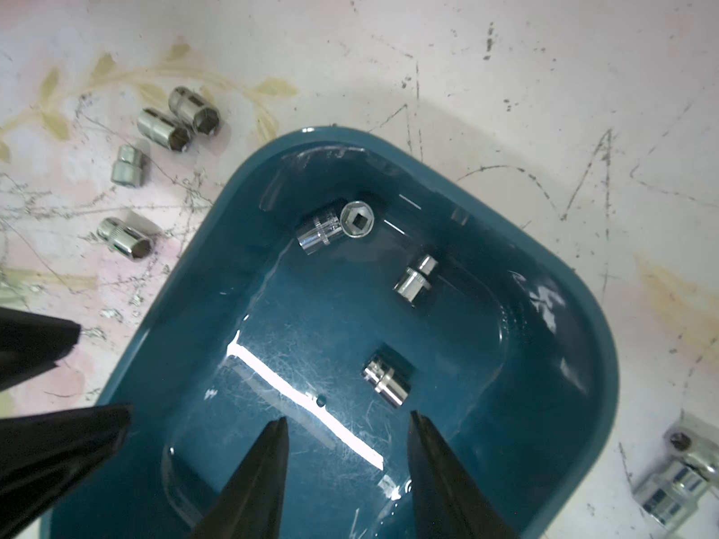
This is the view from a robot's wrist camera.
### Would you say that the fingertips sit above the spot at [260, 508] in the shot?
yes

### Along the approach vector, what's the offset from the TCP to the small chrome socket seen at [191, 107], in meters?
0.134 meters

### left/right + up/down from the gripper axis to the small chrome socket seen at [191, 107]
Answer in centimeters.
9.2 centimeters to the left; 8.5 centimeters up

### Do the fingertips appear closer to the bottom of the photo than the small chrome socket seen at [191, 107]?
yes

